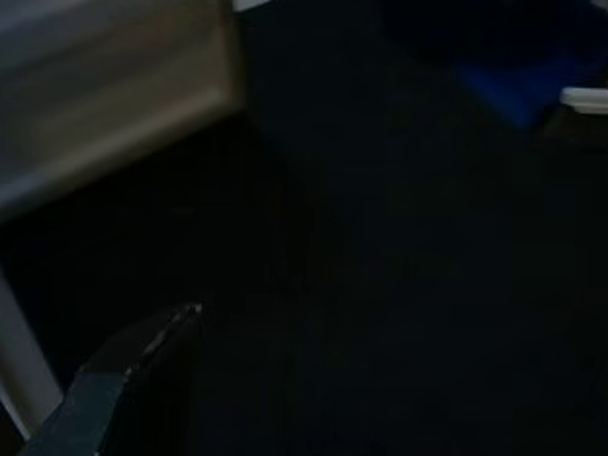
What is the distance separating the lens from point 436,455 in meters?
0.867

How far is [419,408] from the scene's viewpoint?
0.910 m

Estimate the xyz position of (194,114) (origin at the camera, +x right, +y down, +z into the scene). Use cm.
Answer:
(-16.4, -17.2, 123.7)

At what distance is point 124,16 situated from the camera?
986 millimetres

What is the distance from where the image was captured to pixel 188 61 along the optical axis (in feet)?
3.867

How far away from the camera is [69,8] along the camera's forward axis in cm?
98.7

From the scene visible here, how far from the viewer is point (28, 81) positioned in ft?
3.412

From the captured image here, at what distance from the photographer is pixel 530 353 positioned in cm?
94.8

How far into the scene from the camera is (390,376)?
0.943 m

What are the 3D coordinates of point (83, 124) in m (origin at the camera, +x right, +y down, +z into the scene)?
(-0.301, -0.142, 1.134)

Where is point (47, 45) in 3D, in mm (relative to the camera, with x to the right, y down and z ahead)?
(-306, -218, 999)

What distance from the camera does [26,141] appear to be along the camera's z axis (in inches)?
42.98
